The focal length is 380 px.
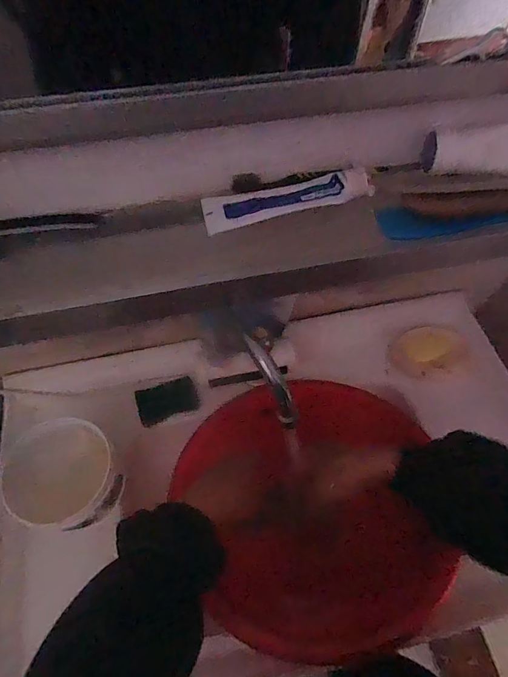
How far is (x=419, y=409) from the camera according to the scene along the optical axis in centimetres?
61.4

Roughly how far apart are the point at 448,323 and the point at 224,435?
1.340 ft

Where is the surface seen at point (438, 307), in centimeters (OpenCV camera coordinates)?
(30.7, -5.2, 63.2)

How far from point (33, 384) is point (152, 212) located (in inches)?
13.07

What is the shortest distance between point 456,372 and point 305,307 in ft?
0.868

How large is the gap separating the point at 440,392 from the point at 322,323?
21.8cm

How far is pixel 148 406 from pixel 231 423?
0.448 feet

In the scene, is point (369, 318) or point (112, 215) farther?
point (369, 318)

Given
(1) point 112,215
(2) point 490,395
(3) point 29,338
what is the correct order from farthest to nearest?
(2) point 490,395, (3) point 29,338, (1) point 112,215

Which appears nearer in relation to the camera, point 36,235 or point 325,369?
point 36,235

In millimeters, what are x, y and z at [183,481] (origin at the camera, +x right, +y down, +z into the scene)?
(-89, 183, 483)

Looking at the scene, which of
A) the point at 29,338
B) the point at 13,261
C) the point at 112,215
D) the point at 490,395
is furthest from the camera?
the point at 490,395

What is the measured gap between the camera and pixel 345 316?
0.640m

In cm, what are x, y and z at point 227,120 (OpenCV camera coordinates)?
(-3.1, -25.3, 44.1)

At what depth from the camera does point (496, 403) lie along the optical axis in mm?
587

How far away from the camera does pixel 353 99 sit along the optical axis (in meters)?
0.430

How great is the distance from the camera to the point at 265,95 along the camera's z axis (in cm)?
42.7

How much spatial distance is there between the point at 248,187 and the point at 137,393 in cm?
36.8

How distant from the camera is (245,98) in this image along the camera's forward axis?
43.0 centimetres

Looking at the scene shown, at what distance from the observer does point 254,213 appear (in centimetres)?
36.9

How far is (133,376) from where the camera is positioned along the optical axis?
23.50 inches

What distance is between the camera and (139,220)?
0.470m

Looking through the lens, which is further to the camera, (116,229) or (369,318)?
(369,318)
